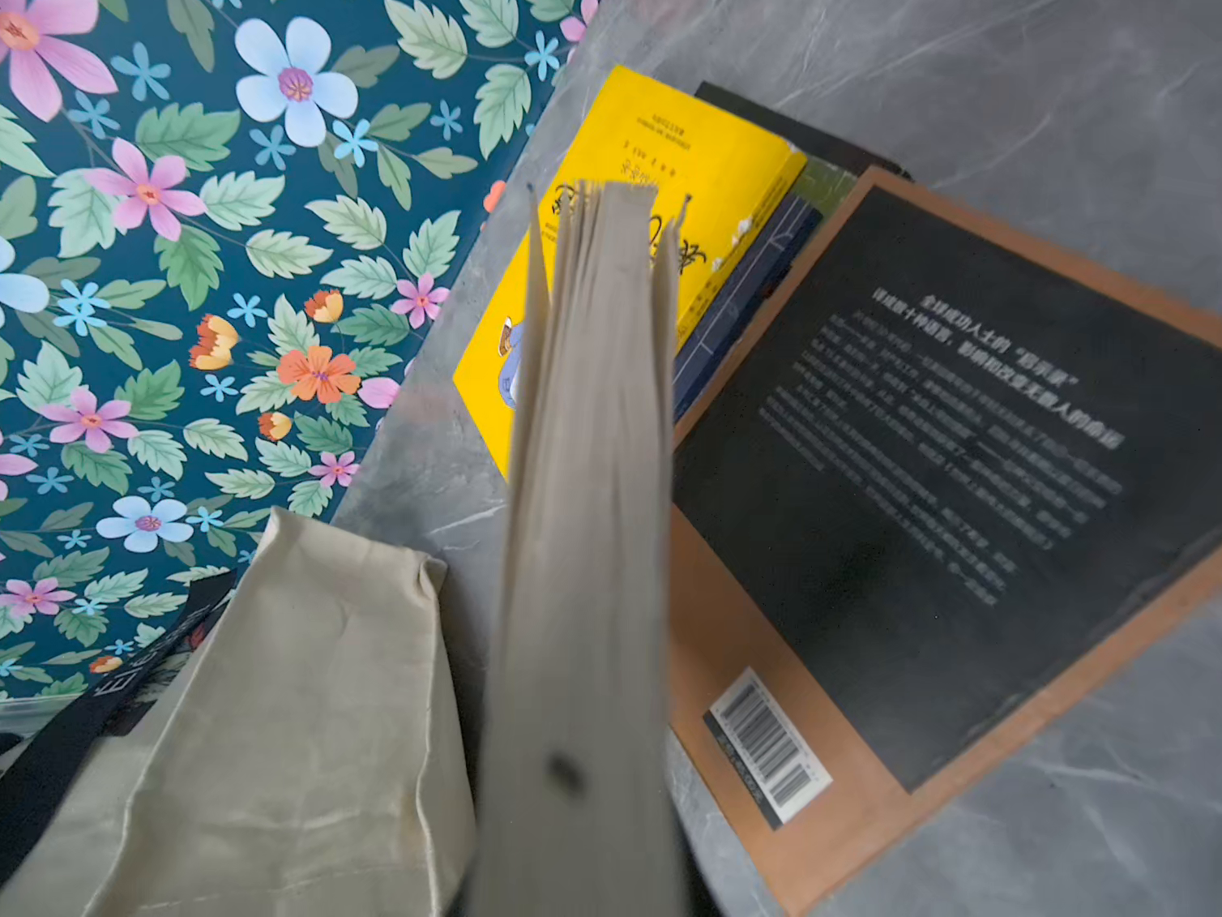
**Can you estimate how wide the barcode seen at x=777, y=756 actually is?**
2.3 centimetres

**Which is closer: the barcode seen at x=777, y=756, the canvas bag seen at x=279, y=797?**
the barcode

